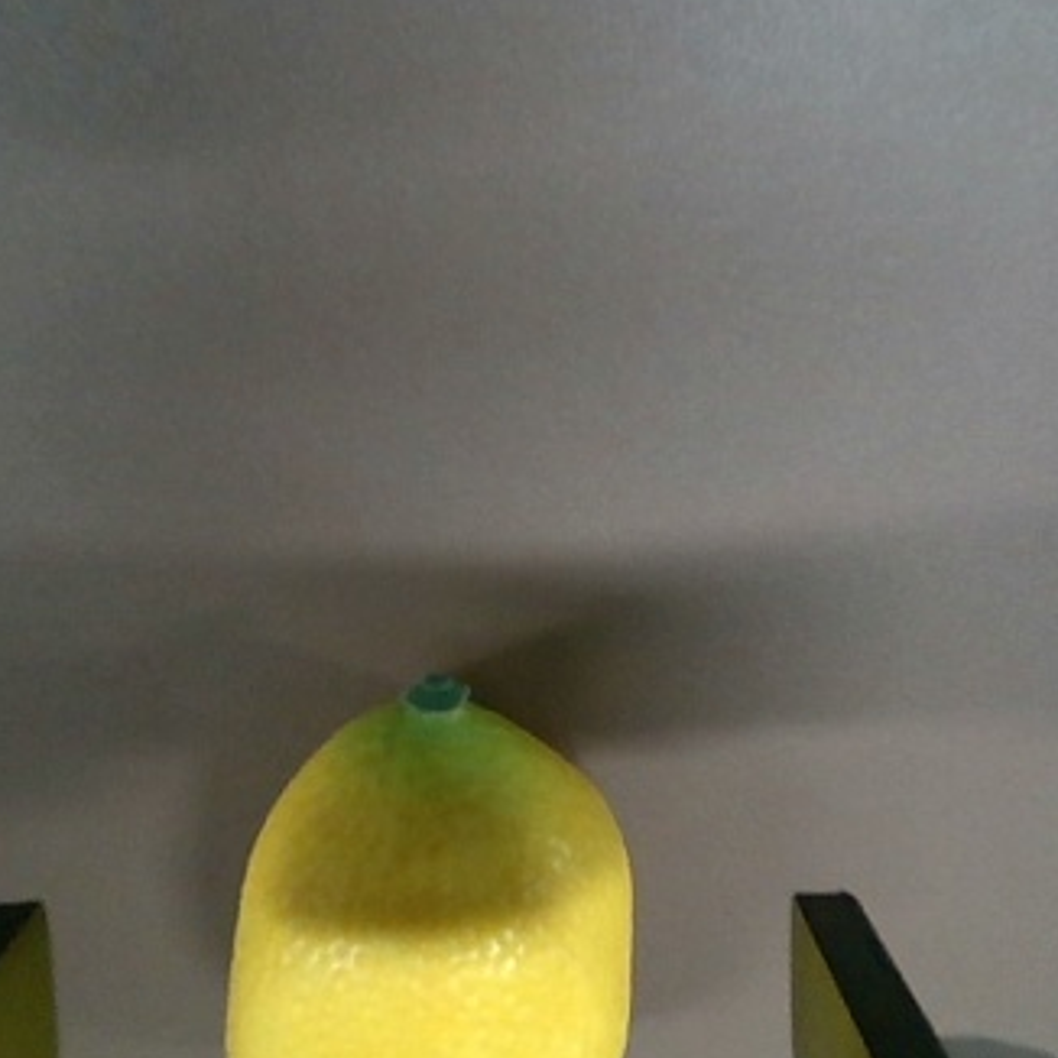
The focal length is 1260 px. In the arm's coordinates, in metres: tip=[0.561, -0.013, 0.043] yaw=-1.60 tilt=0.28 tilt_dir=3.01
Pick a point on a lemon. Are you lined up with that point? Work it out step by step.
Lemon: pixel (430, 994)
Spot straight below the gripper: (425, 913)
Error right in the image ≈ 0.001 m
Error up in the image ≈ -0.008 m
Image right, in the arm's axes = (cos(yaw), sin(yaw)) = (cos(-1.60), sin(-1.60)) = (-0.029, -1.000)
Image up, in the arm's axes = (-sin(yaw), cos(yaw)) = (1.000, -0.029)
Move = error right × image right + error up × image up = 0.001 × (-0.029, -1.000) + (-0.008) × (1.000, -0.029) = (-0.008, -0.001) m
Goal = tip + move = (0.561, -0.013) + (-0.008, -0.001) = (0.553, -0.014) m
Length of the move = √((-0.008)² + (-0.001)²) = 0.008 m
Lined up (within 0.02 m)? 0.008 < 0.02, so yes
